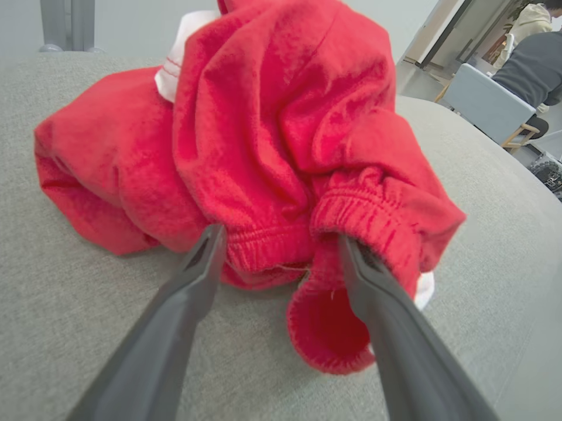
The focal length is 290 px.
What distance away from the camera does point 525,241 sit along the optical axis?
0.416 m

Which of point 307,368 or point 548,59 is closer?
point 307,368

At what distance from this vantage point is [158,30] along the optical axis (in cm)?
56.2

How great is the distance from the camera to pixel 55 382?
0.421 feet

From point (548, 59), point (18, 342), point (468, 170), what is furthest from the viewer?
point (548, 59)

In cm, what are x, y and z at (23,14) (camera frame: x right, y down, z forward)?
(-41.6, -31.7, 42.5)

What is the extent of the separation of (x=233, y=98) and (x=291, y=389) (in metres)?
0.147

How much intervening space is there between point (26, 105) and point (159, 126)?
0.196 m

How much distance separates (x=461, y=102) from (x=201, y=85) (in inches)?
103.90

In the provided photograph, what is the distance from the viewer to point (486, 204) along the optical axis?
43.4 cm

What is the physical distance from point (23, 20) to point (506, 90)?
2492 mm

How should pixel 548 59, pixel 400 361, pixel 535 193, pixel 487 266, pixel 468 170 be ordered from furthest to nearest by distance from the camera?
pixel 548 59
pixel 535 193
pixel 468 170
pixel 487 266
pixel 400 361

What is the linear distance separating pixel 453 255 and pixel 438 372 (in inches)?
11.08

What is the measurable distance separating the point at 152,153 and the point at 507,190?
620mm

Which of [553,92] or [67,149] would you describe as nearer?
[67,149]

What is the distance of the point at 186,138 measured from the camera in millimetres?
113

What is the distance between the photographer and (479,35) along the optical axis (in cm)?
372.1

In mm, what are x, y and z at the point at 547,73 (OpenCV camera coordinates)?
(1733, -893, 1842)

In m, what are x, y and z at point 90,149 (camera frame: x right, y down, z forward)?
(-0.082, -0.026, 0.119)

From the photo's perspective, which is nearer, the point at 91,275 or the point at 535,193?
the point at 91,275

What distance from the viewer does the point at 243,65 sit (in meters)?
0.103

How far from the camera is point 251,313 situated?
0.168 m

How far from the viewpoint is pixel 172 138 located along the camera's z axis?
12.1 centimetres
